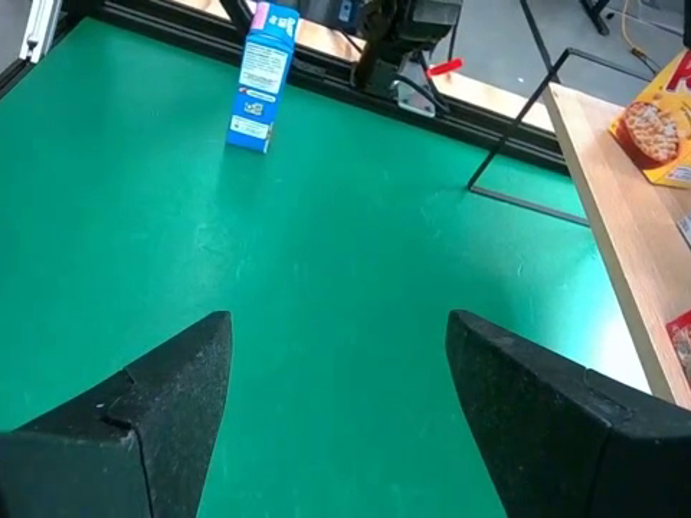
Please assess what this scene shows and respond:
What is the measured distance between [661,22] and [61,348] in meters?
5.047

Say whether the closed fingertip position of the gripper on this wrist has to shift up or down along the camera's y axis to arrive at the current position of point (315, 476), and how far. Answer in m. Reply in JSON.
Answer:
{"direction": "down", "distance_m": 0.128}

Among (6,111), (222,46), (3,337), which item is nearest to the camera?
(3,337)

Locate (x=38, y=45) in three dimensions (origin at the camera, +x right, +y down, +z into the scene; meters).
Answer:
(-0.317, -0.221, 0.453)

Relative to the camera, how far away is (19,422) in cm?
26.7

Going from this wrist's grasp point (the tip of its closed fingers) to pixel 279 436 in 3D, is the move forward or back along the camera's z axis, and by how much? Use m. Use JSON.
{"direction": "forward", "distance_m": 0.210}

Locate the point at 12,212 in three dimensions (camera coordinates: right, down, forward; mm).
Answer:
(-263, -37, 346)

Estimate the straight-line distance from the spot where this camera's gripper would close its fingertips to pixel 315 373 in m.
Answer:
0.258

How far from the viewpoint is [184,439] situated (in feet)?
0.239

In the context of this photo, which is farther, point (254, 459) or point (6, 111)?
point (6, 111)

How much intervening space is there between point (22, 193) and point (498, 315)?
0.436m

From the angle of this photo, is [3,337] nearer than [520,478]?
No

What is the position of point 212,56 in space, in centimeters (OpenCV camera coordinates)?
(-16.4, -24.9, 56.2)

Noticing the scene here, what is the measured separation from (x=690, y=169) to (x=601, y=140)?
68 millimetres

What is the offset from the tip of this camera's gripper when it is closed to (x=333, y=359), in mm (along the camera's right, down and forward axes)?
(-11, 61, 260)

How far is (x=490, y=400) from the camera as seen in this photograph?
3.55 inches

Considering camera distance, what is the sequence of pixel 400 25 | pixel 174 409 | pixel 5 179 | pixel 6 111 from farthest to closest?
pixel 400 25 > pixel 6 111 > pixel 5 179 > pixel 174 409

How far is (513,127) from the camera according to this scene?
0.512 metres

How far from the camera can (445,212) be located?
1.738 ft

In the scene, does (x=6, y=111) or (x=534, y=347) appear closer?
(x=534, y=347)

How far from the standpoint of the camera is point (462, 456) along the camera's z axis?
14.15 inches

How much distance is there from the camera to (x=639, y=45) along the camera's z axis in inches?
145.68

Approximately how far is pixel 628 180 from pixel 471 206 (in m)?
0.178

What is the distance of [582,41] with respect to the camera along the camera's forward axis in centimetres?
350.8

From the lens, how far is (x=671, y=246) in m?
0.353

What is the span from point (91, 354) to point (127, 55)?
372 millimetres

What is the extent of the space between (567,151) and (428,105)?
25.2cm
